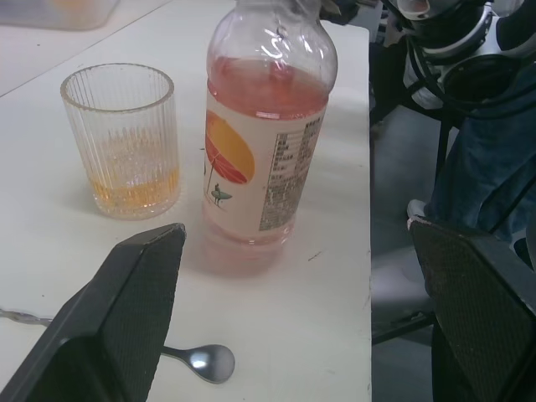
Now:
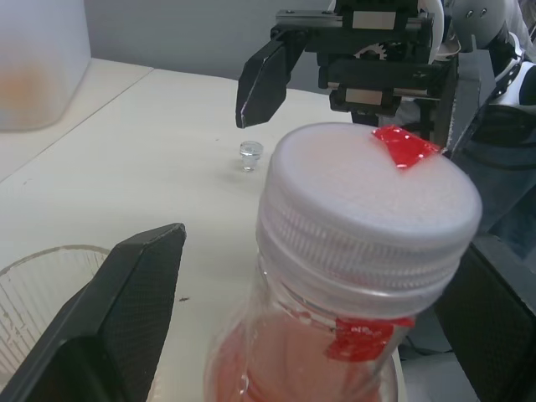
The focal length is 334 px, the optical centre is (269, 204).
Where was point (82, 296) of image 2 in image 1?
on the gripper
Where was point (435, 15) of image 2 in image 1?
out of view
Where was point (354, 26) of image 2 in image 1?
out of view
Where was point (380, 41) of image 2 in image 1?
out of view
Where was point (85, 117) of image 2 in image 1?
[125, 26]
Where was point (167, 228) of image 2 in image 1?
on the gripper
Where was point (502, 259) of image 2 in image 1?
on the gripper
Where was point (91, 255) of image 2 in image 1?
[142, 72]
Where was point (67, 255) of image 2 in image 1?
[125, 70]
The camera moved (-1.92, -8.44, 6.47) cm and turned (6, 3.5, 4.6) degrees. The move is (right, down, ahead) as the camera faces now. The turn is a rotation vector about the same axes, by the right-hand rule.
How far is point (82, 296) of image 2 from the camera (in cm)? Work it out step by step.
Same point in image 1: it moves with the camera, so can't triangulate
Depth ≈ 6.2 cm
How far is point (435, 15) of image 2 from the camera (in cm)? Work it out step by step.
Same point in image 1: out of view, so can't triangulate
Depth ≈ 15.9 cm
